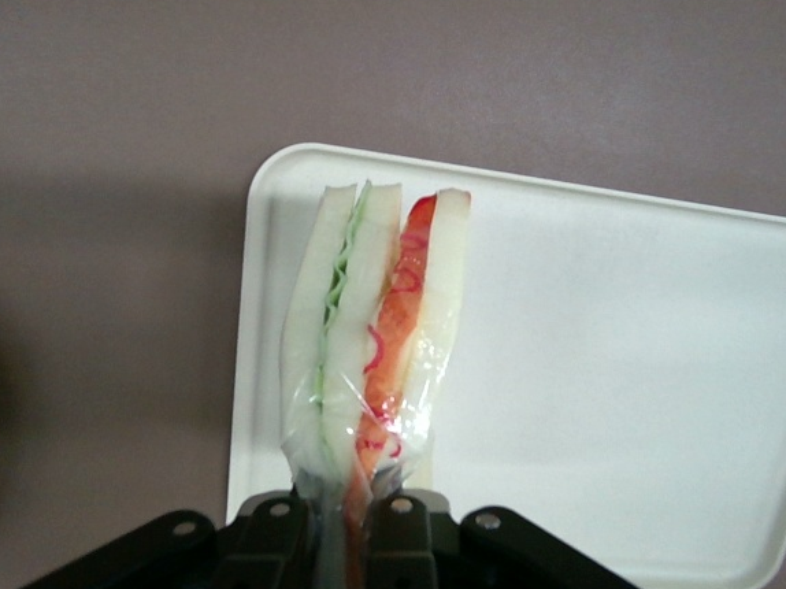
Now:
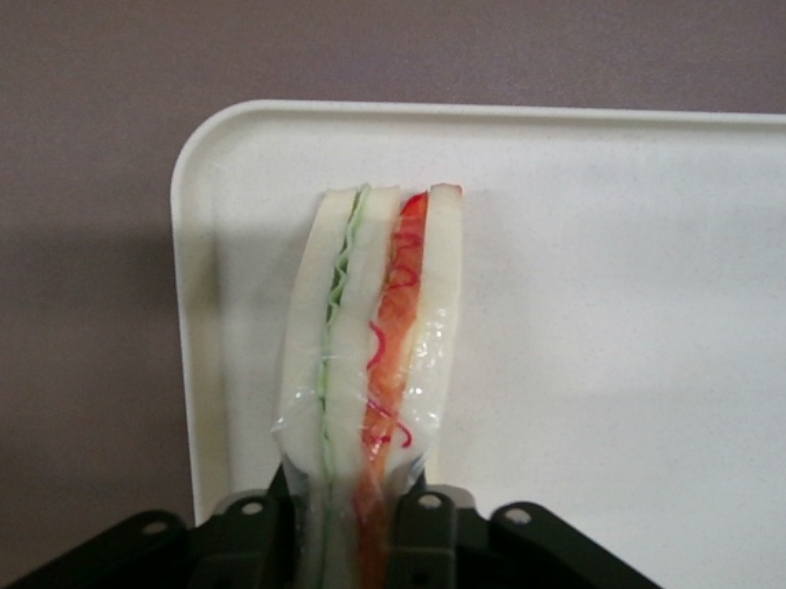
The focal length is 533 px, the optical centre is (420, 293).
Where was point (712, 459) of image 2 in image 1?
[581, 409]
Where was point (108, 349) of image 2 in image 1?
[188, 294]
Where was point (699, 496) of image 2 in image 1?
[569, 432]
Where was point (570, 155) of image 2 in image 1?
[510, 201]
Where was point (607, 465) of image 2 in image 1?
[512, 405]
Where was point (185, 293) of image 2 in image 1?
[248, 263]
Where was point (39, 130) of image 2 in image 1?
[161, 143]
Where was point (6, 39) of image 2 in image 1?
[149, 82]
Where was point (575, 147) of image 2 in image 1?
[514, 197]
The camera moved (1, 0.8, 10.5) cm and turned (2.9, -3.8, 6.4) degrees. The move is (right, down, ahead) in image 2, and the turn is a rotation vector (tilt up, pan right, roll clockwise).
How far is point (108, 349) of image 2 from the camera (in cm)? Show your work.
Match in image 1: (188, 294)
Lens distortion: small
With the camera's turn undone = (188, 294) rotated by (-2.9, 3.8, -6.4) degrees = (231, 344)
Shift in x = 231 - 108 = 123 px
Pixels from centre = 231 - 420 = -189 px
Depth = (focal length × move right - pixels from centre × move ahead) / shift = (533 × 1 - (-189) × 10.5) / 123 = (533 - (-1984.5)) / 123 = 2517.5 / 123 = 20.5 cm
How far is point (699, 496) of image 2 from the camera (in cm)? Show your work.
Match in image 1: (569, 432)
Lens distortion: small
With the camera's turn undone = (569, 432) rotated by (-2.9, 3.8, -6.4) degrees = (627, 444)
Shift in x = 627 - 699 = -72 px
Pixels from centre = 627 - 420 = 207 px
Depth = (focal length × move right - pixels from centre × move ahead) / shift = (533 × 1 - 207 × 10.5) / (-72) = (533 - 2173.5) / (-72) = -1640.5 / (-72) = 22.8 cm
